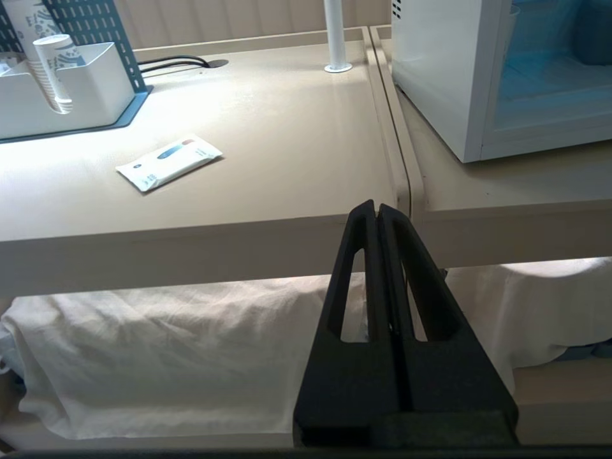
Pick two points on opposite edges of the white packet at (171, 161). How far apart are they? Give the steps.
Actual size ≈ 12.0 cm
Opposite edges: (129, 180), (210, 144)
Size in pixels = √((210 − 129)² + (180 − 144)²) = 89 px
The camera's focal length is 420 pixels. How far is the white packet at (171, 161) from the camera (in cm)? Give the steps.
Depth = focal length × actual size ÷ size in pixels = 420 × 12.0 ÷ 89 = 56.6 cm
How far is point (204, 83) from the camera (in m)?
0.85
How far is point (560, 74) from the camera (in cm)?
58.1
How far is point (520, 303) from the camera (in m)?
0.74
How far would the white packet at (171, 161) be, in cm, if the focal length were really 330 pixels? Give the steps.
Depth = focal length × actual size ÷ size in pixels = 330 × 12.0 ÷ 89 = 44.5 cm
